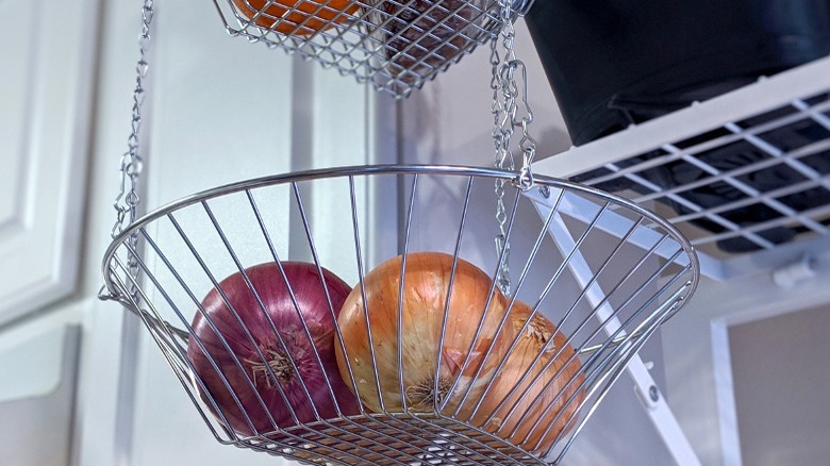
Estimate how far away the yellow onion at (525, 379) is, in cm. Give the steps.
Opposite edges: (555, 325), (510, 443)
Physical size ≈ 6.1 cm
Size in pixels = √((555 − 510)² + (443 − 325)²) = 126 px
Focal length ≈ 1000 px
Distance from the camera = focal length × physical size ÷ size in pixels = 1000 × 6.1 ÷ 126 = 48.4 cm
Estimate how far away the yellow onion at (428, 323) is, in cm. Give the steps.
Opposite edges: (334, 335), (512, 334)
Physical size ≈ 8.3 cm
Size in pixels = √((512 − 334)² + (335 − 334)²) = 178 px
Distance from the camera = focal length × physical size ÷ size in pixels = 1000 × 8.3 ÷ 178 = 46.6 cm
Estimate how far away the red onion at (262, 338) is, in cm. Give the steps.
Opposite edges: (272, 262), (272, 431)
Physical size ≈ 8.4 cm
Size in pixels = 431 − 262 = 169 px
Distance from the camera = focal length × physical size ÷ size in pixels = 1000 × 8.4 ÷ 169 = 49.7 cm
